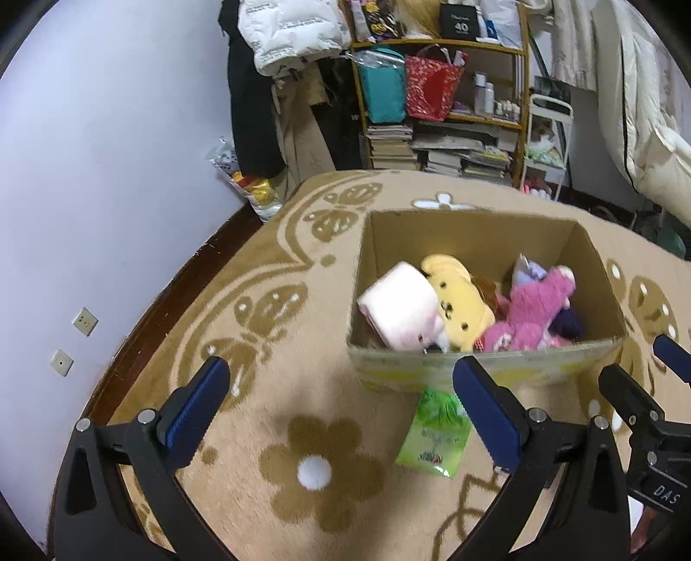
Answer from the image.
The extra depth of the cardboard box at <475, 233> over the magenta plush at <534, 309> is 7.2 cm.
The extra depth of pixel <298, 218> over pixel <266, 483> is 30.2 cm.
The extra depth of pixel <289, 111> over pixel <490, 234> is 65.4 cm.
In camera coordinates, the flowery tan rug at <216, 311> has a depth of 36.9 cm.
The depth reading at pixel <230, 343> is 32.7 cm.
